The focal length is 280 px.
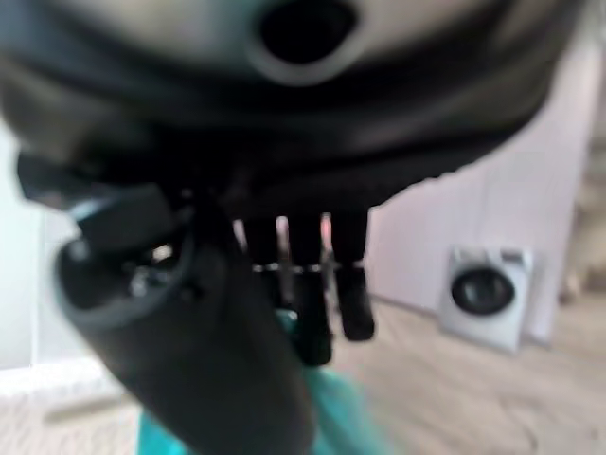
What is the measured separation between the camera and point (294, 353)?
0.091m

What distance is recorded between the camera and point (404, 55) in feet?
0.161

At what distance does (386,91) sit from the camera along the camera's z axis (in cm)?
5.3

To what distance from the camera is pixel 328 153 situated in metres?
0.062

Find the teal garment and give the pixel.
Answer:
(333,420)

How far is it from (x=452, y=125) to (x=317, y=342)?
0.299 feet

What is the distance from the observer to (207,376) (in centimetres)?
6.7

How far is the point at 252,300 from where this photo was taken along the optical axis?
72 mm

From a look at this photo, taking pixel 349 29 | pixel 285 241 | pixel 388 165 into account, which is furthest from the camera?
pixel 285 241

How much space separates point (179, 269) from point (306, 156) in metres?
0.036

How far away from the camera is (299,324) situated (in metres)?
0.118

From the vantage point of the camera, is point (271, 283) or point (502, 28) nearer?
point (502, 28)

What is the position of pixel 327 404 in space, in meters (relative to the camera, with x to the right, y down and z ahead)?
(0.015, 0.102, 0.175)

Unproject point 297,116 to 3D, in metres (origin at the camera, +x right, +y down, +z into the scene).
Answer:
(-0.001, -0.023, 0.055)

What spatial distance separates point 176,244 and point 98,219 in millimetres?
15

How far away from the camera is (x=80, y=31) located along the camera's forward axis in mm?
44

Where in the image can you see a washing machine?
(483, 294)

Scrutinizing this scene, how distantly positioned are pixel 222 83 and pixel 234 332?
52 millimetres

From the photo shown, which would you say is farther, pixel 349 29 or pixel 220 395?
pixel 220 395
